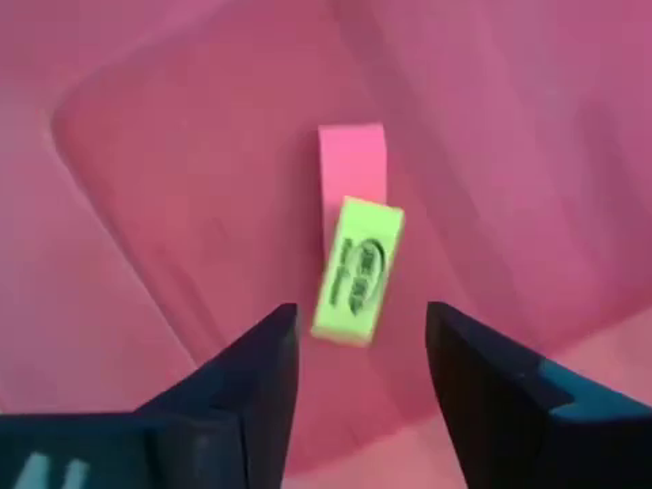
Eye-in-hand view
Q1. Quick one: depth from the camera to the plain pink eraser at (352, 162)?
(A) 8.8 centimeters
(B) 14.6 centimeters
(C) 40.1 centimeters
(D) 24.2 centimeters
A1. B

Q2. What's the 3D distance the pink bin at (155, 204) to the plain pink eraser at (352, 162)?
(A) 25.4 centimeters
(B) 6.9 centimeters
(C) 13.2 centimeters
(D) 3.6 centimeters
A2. B

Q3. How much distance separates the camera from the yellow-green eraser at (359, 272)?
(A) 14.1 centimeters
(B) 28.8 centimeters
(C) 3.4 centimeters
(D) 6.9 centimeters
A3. A

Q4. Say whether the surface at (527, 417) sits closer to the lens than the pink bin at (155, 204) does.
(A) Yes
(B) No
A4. A

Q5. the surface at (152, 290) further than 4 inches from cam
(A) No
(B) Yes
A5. B

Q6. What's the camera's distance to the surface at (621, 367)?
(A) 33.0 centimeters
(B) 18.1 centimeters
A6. B

